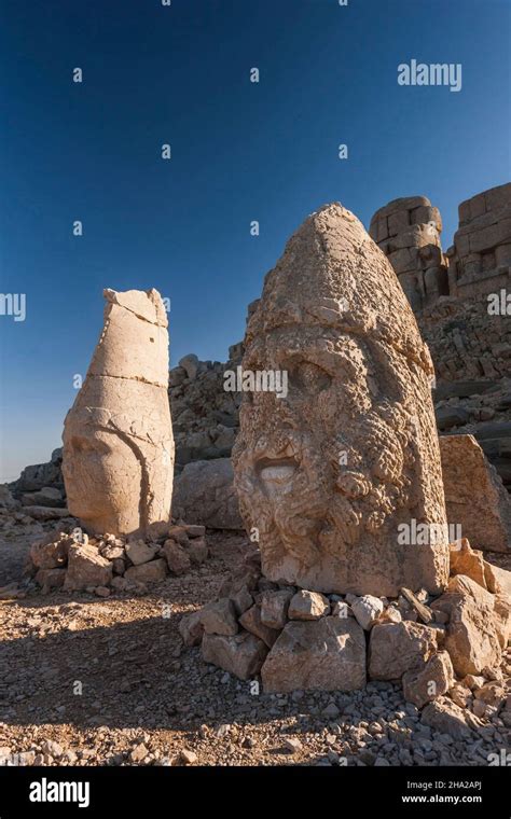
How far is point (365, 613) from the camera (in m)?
2.561
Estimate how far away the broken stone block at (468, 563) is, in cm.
316.6
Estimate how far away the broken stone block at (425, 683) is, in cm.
233.6
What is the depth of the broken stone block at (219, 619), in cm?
282.6
